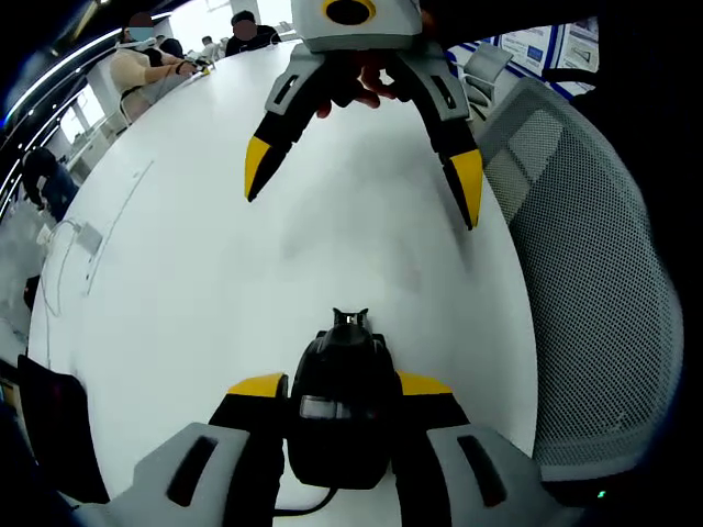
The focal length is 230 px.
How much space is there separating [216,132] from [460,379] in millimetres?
506

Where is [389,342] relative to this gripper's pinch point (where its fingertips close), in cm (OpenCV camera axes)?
(2.9, -0.3, 5.0)

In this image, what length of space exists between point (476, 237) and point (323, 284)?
6.09 inches

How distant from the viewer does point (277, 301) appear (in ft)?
0.60

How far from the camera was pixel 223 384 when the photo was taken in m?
0.15

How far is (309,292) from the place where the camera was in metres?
0.19

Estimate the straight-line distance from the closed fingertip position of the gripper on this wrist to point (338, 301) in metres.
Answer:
0.07

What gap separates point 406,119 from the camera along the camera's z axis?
1.005ft

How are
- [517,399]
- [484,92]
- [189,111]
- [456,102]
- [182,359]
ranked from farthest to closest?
1. [484,92]
2. [189,111]
3. [182,359]
4. [517,399]
5. [456,102]

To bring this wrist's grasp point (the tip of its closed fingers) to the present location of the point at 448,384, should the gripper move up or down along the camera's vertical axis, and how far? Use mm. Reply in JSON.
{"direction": "down", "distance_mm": 31}

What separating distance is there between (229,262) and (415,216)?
18.6 cm

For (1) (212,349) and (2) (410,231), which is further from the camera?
(2) (410,231)

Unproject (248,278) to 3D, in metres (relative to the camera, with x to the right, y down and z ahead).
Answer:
(-0.086, 0.010, 0.194)

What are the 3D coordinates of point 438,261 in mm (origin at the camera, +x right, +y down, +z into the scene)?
(82, -5, 194)

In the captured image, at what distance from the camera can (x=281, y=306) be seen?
18.2 cm

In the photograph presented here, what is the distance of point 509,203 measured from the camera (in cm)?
23.4

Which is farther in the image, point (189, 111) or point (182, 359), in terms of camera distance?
point (189, 111)

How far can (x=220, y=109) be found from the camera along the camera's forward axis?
393 mm

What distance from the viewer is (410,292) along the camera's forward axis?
0.18 metres

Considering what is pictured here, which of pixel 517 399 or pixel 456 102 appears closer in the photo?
pixel 456 102

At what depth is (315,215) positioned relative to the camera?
22.1cm

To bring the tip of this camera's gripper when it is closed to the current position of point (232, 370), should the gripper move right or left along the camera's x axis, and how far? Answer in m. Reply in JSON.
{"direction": "left", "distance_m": 0.094}

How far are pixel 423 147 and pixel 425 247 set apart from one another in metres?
0.16

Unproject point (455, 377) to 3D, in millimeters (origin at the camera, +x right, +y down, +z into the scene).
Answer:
(85, 85, 151)

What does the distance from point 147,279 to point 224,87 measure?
67.9cm

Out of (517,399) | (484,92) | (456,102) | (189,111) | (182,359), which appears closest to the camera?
(456,102)

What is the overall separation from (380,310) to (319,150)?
8.41 inches
